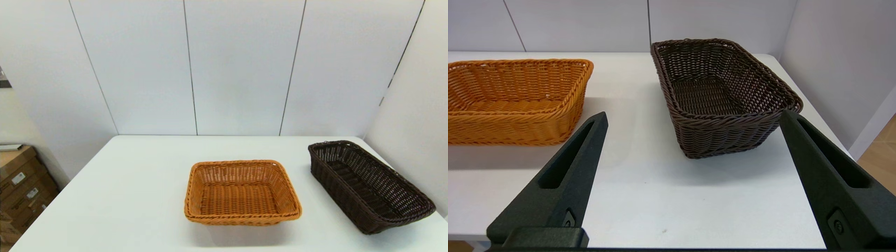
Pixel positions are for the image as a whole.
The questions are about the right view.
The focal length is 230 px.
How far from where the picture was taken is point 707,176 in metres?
0.320

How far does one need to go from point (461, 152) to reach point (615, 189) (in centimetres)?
27.7

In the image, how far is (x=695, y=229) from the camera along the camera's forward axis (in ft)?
0.850

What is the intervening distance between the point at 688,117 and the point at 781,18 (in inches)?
19.91

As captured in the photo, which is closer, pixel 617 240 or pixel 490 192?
pixel 617 240

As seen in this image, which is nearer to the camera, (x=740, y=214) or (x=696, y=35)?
(x=740, y=214)

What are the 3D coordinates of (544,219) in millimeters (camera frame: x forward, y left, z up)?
(65, 37, -27)

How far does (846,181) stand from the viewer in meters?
0.083

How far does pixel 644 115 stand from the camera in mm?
436

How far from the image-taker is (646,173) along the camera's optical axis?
0.325 meters

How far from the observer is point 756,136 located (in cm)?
32.6

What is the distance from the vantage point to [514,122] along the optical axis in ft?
1.020

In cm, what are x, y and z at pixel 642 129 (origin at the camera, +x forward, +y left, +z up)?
(40.2, 5.2, -0.4)

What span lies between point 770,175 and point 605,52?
586 mm

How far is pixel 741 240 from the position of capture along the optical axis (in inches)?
9.76

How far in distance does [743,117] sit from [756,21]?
449 mm

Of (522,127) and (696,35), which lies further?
(696,35)
